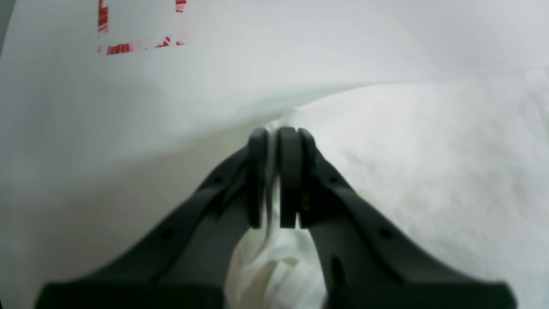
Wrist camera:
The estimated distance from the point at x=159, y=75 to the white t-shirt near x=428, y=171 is 20.9 cm.
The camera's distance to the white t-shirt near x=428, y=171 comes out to 13.8 cm.
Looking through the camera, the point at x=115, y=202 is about 18.7 cm away.
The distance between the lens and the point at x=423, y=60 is 15.8 cm.
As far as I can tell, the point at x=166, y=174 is 18.1 cm from the camera.
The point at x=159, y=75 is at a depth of 19.2 cm.
